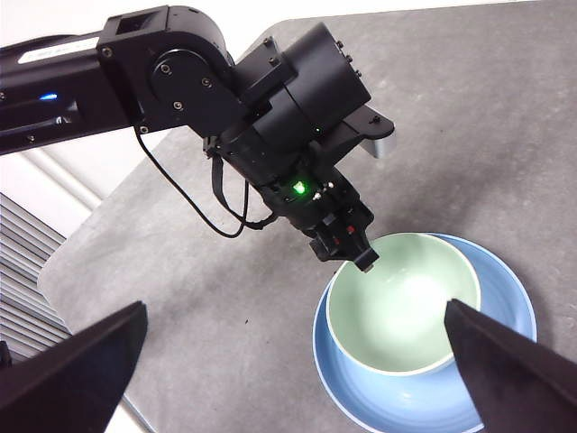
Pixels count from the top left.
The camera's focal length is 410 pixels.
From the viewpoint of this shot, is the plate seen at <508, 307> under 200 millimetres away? no
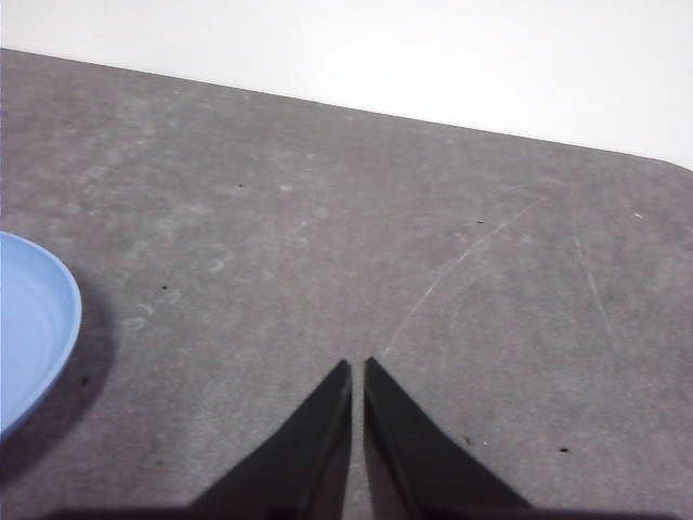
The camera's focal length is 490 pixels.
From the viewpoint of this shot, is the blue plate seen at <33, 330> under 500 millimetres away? yes
